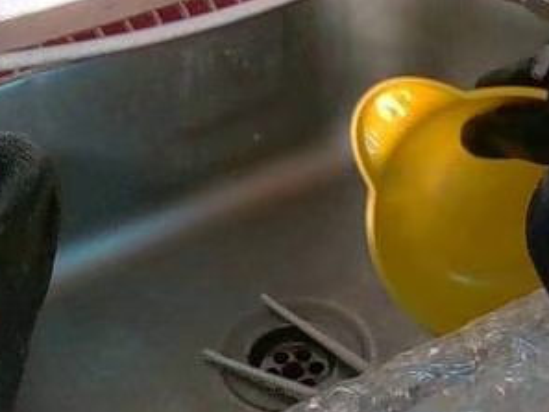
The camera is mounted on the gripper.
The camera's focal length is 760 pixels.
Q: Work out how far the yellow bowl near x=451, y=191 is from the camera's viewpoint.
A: approximately 28.8 centimeters
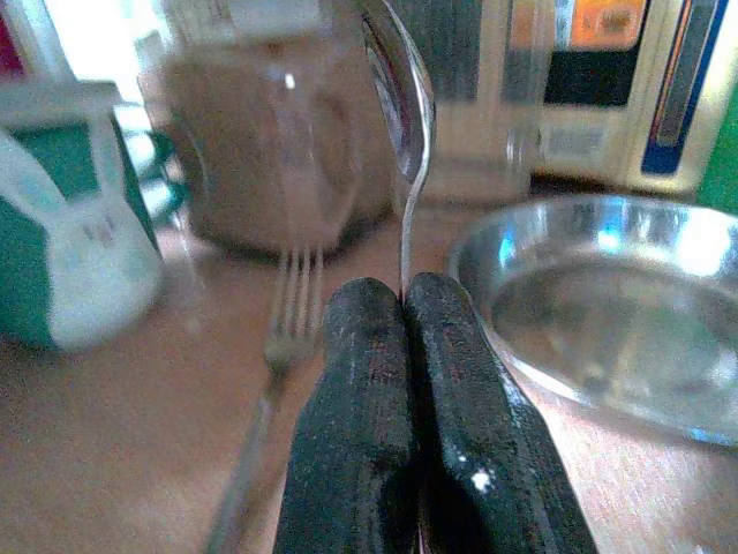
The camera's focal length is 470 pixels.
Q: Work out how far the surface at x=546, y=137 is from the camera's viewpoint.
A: approximately 28.8 centimeters
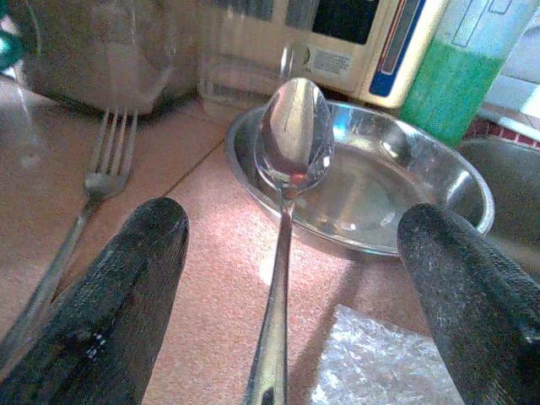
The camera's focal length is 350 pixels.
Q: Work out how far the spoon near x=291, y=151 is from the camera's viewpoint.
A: approximately 16.6 centimeters
